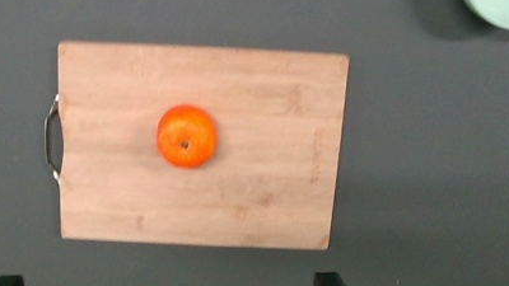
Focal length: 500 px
How wide is the orange, for grasping purposes in meters? Tell me briefly.
Roughly 0.063 metres.
What's the distance from my viewpoint to the orange in meters? Tell me briefly.
Its depth is about 0.524 metres.
